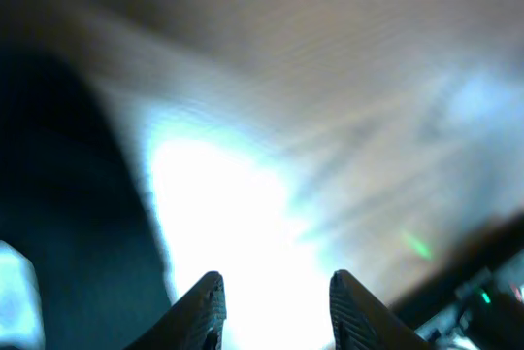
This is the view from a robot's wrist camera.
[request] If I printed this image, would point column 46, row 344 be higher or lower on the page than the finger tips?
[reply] lower
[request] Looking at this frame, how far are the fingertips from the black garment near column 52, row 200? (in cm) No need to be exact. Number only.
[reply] 11
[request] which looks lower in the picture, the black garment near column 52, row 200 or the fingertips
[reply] the fingertips
